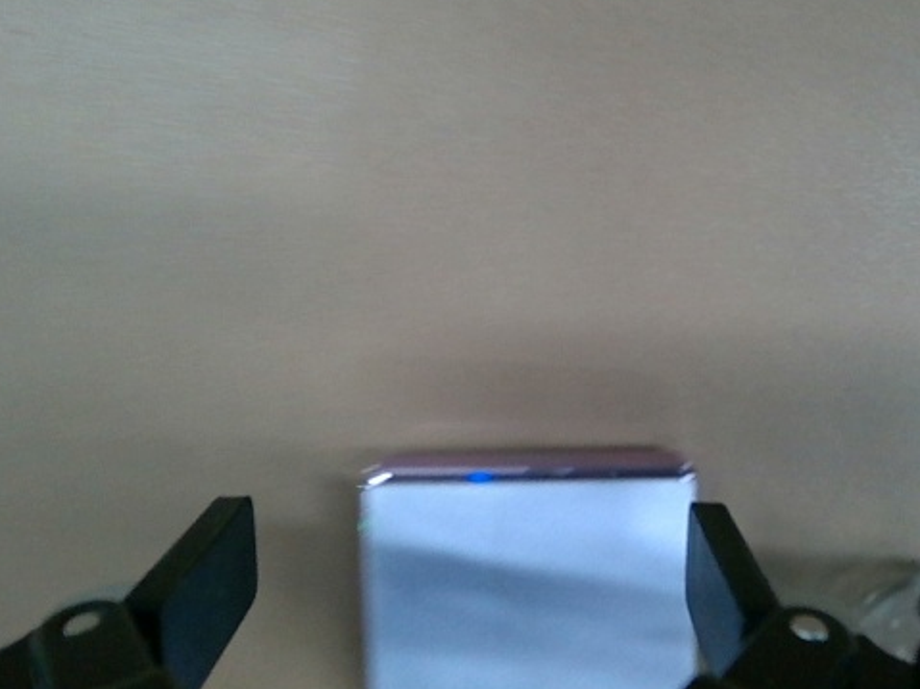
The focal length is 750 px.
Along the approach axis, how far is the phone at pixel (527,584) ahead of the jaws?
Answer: 1 centimeter
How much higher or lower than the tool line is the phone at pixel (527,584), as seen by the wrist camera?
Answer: 2 centimeters down
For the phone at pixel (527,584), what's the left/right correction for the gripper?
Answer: 1 centimeter to the right
